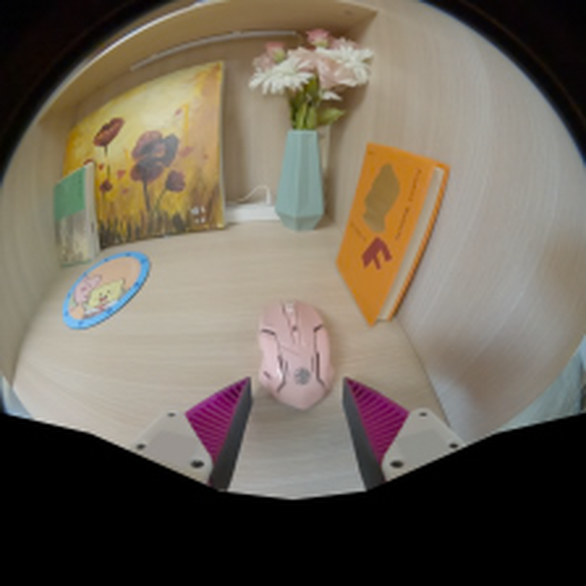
Q1. What is the depth value of point (x=367, y=422)?
A1. 9.6 cm.

Q2. Straight-line distance, point (x=302, y=435) to point (x=265, y=448)?
A2. 3.2 cm.

Q3. Depth reading at point (x=150, y=194)?
A3. 37.4 cm.

Q4. Length of the straight line joining point (x=367, y=422) and point (x=150, y=194)?
A4. 50.9 cm.

Q5. Are the camera and point (x=187, y=409) separated by more than 30 cm?
A5. Nope.

Q6. How far apart are point (x=197, y=430) and point (x=187, y=409) in real space, point to point?
A6. 11.0 cm.

